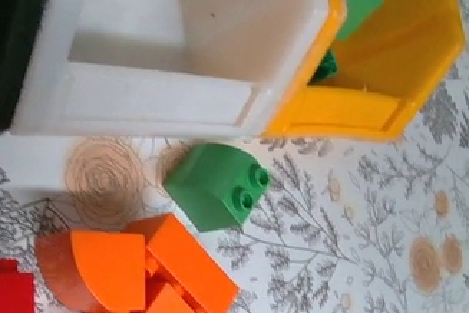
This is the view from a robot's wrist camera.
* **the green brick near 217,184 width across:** 0.039 metres
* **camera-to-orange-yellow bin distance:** 0.324 metres
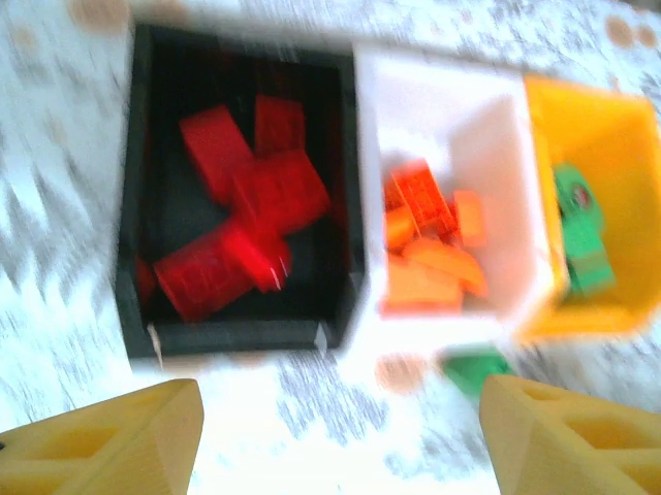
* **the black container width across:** 0.115 metres
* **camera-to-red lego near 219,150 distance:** 0.246 metres
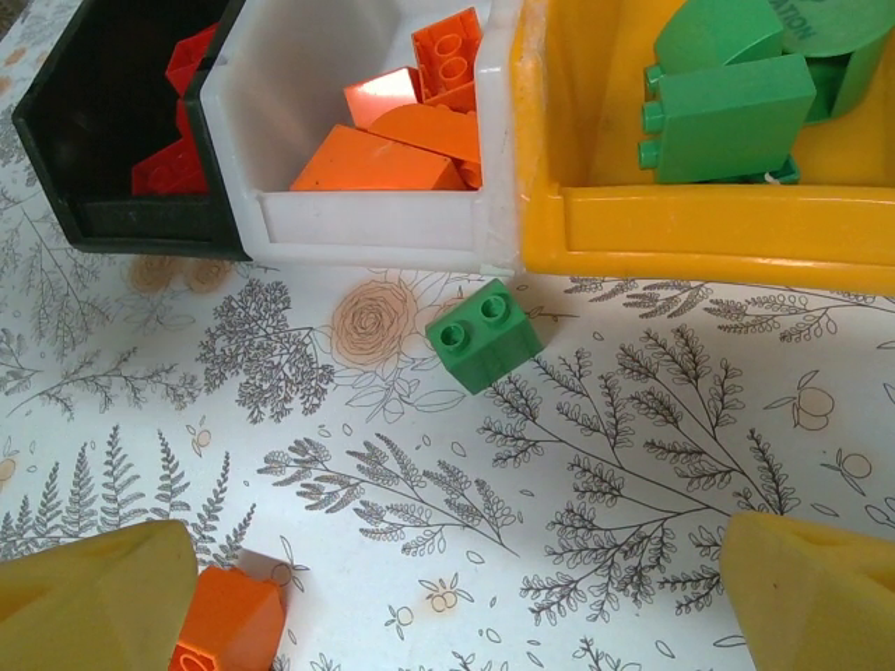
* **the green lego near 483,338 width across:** 0.032 metres
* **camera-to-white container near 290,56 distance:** 0.228 metres
